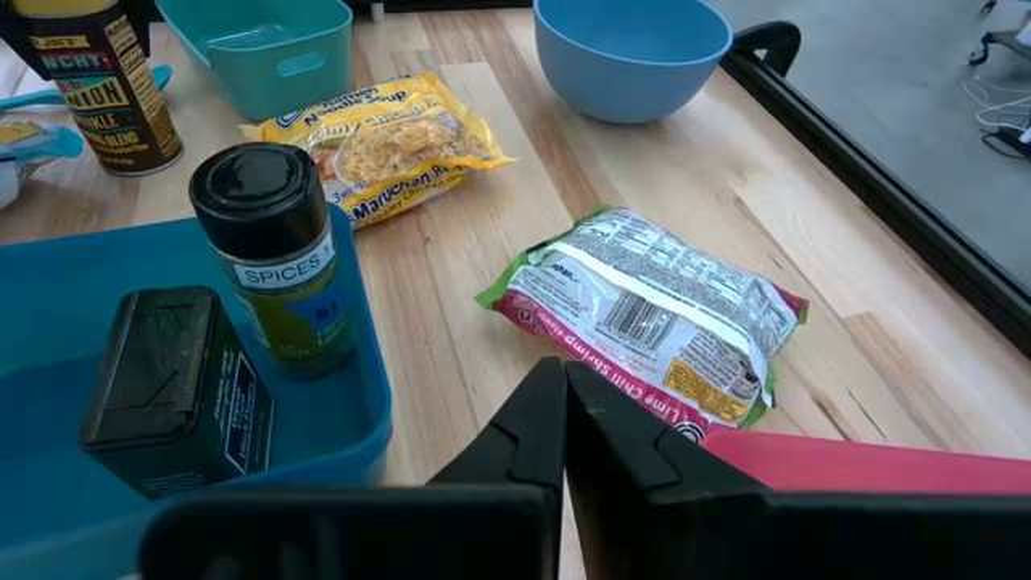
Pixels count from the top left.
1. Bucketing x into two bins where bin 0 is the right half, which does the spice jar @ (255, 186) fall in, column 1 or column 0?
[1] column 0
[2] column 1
2
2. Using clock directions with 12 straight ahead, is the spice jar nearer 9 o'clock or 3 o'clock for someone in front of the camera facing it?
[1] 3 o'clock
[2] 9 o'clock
1
